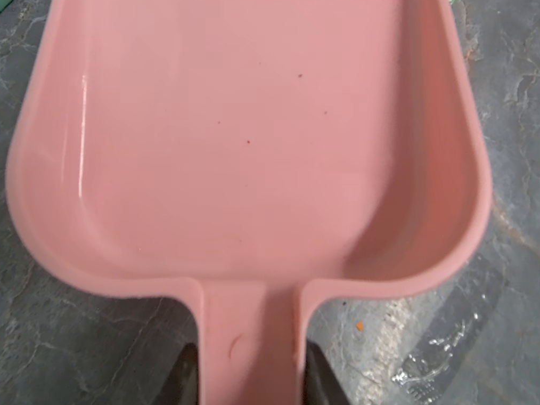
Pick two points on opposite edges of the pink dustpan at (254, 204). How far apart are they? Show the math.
Physical size ≈ 12.6 cm
Edges: (7, 187), (486, 221)
Size in the image = √((486 - 7)² + (221 - 187)²) = 480 px
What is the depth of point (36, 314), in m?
0.138
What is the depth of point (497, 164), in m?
0.190
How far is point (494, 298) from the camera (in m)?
0.164
